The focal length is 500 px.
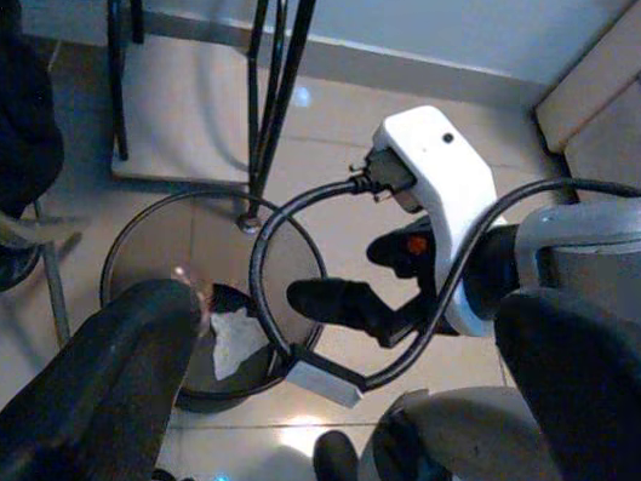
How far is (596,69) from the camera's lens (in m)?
0.982

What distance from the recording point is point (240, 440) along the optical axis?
0.680 meters

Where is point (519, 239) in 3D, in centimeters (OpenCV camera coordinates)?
(8.4, 0.0, 21.0)

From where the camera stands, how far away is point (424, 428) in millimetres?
390

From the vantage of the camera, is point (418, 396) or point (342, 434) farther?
point (342, 434)

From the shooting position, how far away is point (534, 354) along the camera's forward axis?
0.297 feet

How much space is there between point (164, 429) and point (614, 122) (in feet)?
3.555

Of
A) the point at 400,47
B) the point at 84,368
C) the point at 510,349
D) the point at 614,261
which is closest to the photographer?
the point at 84,368

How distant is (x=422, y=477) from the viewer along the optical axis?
0.397 meters

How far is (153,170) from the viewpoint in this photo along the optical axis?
0.763m

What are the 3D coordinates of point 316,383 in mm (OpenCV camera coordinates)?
(-2, 57, 196)

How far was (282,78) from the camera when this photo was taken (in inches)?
22.40

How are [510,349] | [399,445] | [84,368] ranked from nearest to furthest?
[84,368] < [510,349] < [399,445]

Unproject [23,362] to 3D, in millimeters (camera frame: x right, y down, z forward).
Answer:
(-392, 161, 633)

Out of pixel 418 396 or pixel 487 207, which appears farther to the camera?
pixel 418 396

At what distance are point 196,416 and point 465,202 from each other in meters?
0.573

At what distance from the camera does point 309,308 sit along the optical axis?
272 mm

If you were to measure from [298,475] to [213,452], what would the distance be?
12.5cm

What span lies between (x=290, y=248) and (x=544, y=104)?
0.780 metres

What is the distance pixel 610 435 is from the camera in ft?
0.236

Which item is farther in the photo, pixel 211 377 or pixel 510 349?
pixel 211 377

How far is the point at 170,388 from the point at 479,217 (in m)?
0.174

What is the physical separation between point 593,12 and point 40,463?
1.161 m
